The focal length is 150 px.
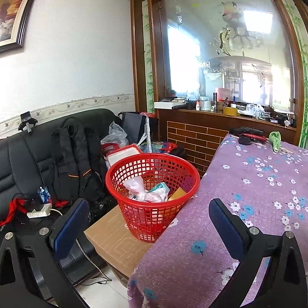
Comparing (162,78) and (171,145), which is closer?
(171,145)

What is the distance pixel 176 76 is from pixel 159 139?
673 millimetres

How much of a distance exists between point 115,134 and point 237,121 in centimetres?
89.0

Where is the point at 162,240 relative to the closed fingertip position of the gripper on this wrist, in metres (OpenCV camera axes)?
(0.019, 0.097, 0.070)

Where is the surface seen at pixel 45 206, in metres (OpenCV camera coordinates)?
(-0.614, 0.293, 0.613)

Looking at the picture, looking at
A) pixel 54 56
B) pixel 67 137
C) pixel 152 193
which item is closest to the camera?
pixel 152 193

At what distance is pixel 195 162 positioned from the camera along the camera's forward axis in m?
1.208

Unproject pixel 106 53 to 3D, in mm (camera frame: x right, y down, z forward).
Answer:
(-488, -1074, 1222)

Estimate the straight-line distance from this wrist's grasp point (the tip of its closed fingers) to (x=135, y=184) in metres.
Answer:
0.233

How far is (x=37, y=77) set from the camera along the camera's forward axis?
775 millimetres

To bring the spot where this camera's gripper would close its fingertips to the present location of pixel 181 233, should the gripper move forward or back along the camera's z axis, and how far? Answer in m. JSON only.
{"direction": "forward", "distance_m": 0.076}

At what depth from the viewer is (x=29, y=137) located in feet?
2.330

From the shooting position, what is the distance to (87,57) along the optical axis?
3.533 ft

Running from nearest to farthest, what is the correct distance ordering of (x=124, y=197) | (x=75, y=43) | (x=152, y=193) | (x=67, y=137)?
(x=124, y=197) < (x=152, y=193) < (x=67, y=137) < (x=75, y=43)

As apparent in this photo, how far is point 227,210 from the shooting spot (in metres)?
0.084

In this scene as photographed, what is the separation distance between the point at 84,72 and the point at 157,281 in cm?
151.6

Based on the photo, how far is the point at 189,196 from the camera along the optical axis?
9.87 inches

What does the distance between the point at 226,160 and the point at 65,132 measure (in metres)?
0.792

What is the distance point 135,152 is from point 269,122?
3.093 ft

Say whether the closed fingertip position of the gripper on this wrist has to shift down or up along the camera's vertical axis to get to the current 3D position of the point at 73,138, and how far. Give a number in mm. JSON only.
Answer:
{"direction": "up", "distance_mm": 129}

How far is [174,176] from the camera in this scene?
399mm

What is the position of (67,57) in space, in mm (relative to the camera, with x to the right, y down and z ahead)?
(-771, -880, 924)

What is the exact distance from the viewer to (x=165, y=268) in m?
0.148

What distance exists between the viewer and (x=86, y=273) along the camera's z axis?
0.478 m

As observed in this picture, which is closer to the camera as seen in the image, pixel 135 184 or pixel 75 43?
pixel 135 184

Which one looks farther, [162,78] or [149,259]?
[162,78]

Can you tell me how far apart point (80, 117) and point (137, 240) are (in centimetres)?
105.2
